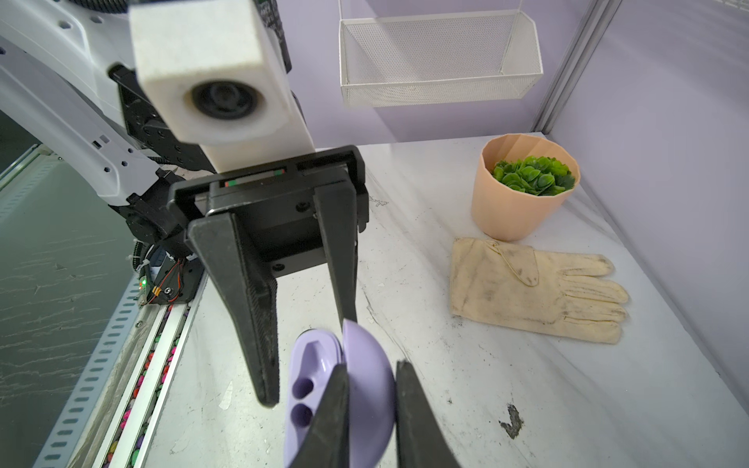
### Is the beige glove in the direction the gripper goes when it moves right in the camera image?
Yes

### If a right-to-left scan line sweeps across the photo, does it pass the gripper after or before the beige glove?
After

